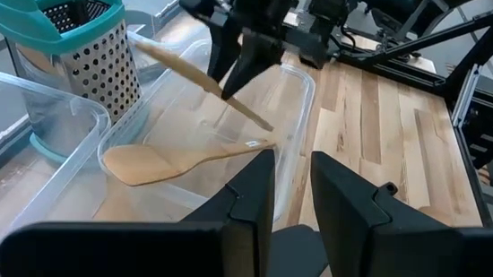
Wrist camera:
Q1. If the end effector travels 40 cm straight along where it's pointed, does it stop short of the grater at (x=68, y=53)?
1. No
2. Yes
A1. 1.

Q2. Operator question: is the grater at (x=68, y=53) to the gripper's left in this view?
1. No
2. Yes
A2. 2.

